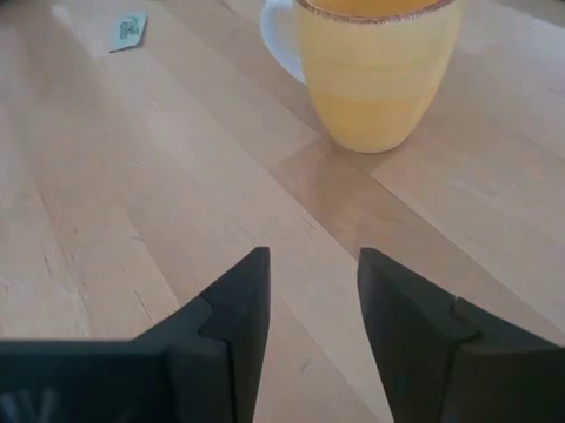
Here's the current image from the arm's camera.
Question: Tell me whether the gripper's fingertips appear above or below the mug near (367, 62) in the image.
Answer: below

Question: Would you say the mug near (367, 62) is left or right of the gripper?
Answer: right

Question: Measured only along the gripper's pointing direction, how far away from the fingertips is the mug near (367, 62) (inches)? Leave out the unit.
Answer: 4.0

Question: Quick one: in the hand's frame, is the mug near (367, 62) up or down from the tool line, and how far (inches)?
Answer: up: 2.3

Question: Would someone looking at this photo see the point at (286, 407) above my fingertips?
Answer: no

